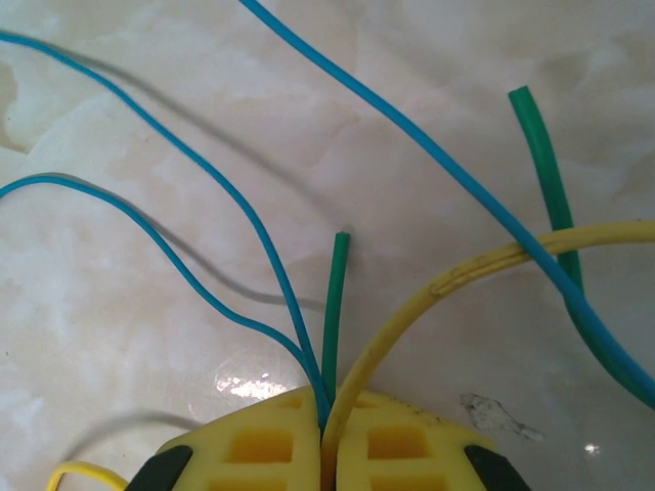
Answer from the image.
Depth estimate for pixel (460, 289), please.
8.1 centimeters, roughly.

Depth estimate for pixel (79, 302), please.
11.1 centimeters, roughly.

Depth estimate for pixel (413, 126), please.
8.1 centimeters, roughly.

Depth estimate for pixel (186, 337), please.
10.2 centimeters, roughly.

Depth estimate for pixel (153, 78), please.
9.8 centimeters, roughly.

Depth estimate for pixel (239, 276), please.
9.6 centimeters, roughly.

